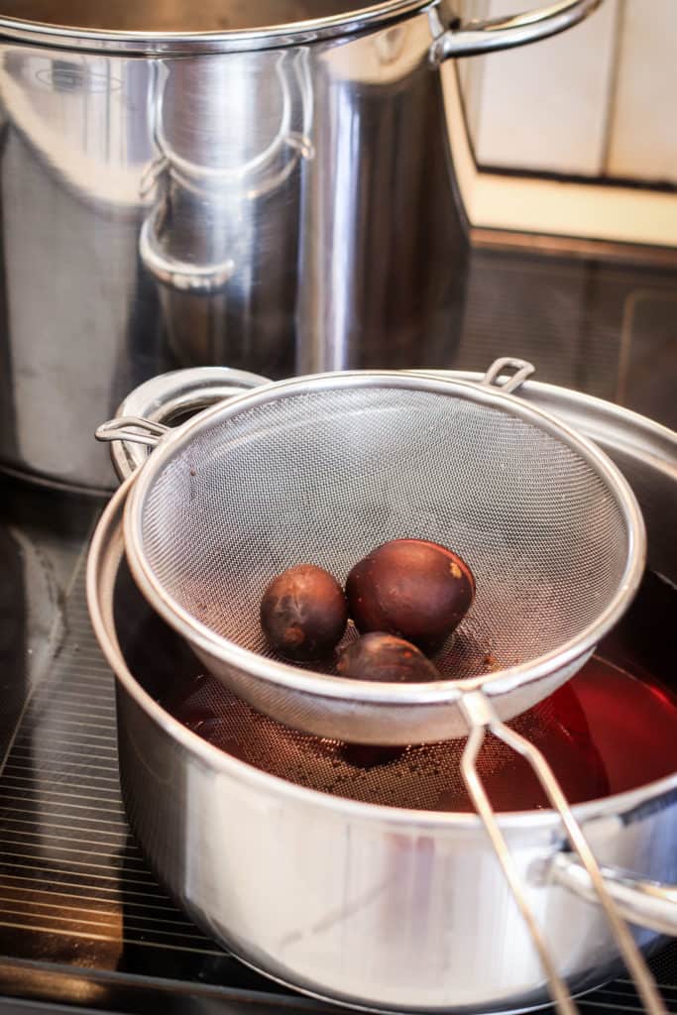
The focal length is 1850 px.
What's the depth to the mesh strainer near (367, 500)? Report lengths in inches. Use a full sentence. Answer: In camera coordinates, the mesh strainer near (367, 500) has a depth of 30.9 in.
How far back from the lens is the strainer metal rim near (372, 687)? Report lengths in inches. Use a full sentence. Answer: The strainer metal rim near (372, 687) is at a depth of 24.7 in.
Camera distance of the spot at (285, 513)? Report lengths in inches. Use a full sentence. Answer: The camera is separated from the spot at (285, 513) by 30.4 in.
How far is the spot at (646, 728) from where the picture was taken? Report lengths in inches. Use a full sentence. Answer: The spot at (646, 728) sits 30.1 in from the camera.
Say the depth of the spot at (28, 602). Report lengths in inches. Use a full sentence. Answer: The spot at (28, 602) lies at roughly 33.4 in from the camera.
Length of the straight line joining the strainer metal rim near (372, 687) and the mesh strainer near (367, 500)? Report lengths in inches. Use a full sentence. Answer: The Euclidean distance from the strainer metal rim near (372, 687) to the mesh strainer near (367, 500) measures 6.7 in.
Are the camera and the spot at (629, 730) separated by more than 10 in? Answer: Yes
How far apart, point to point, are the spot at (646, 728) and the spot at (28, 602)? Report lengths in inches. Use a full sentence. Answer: The segment joining the spot at (646, 728) and the spot at (28, 602) has a length of 11.3 in.
